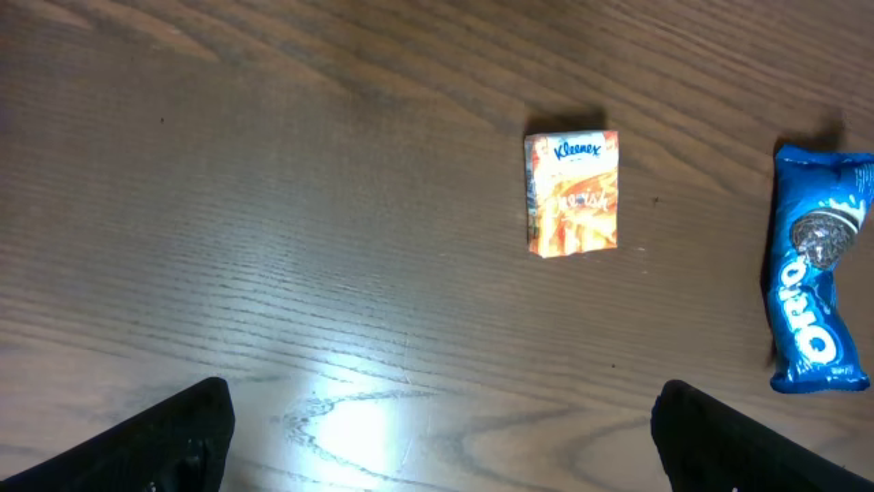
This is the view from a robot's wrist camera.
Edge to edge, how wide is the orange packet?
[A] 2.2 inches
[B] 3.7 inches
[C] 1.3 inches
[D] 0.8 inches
A
